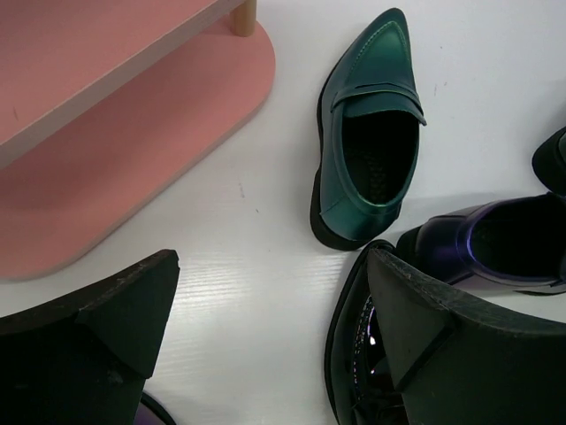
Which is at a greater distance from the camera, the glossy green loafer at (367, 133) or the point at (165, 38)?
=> the glossy green loafer at (367, 133)
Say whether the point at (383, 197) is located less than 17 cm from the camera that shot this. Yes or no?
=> no
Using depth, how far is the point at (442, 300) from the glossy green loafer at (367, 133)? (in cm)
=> approx. 31.3 cm
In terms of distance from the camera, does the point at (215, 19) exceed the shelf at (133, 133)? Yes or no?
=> no
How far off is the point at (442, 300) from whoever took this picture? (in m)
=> approx. 0.086 m
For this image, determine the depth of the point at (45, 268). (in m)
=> approx. 0.314 m
